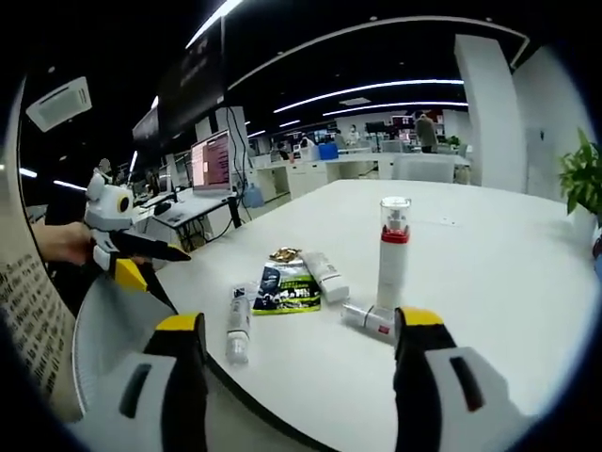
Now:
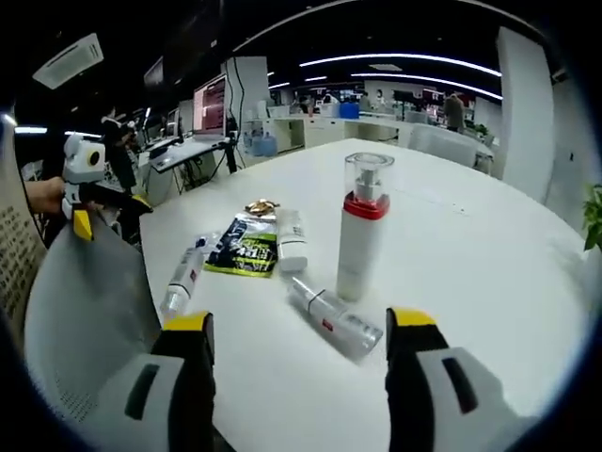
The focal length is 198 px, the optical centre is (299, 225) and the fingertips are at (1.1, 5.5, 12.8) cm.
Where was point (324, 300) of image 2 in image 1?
[374, 314]
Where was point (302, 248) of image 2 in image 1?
[341, 280]
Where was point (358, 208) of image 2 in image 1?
[392, 237]
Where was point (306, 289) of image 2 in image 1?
[356, 310]
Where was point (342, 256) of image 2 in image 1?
[383, 277]
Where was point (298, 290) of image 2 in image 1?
[352, 312]
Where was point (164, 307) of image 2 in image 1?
[229, 353]
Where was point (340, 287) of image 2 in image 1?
[380, 302]
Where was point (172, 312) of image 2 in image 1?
[239, 355]
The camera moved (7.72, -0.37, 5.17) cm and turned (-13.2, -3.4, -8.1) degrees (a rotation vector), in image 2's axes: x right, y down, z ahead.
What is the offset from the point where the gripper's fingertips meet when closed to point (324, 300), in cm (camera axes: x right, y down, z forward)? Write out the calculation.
Match in image 1: (374, 314)
Lens distortion: too large to triangulate
Depth ≈ 19.7 cm
Right of the camera ≈ 2.6 cm
Down from the camera ≈ 8.0 cm
From the fingertips = (right, down, depth) - fingertips = (2.6, 8.0, 19.7) - (1.1, 5.5, 12.8) = (1.5, 2.5, 6.9) cm
Between the fingers? no
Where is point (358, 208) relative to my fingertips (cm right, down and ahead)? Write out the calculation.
Match in image 1: (392, 237)
Lens distortion: too large to triangulate
Depth ≈ 16.3 cm
Right of the camera ≈ 5.1 cm
Down from the camera ≈ -1.4 cm
From the fingertips = (right, down, depth) - fingertips = (5.1, -1.4, 16.3) - (1.1, 5.5, 12.8) = (4.0, -6.9, 3.5) cm
Between the fingers? no
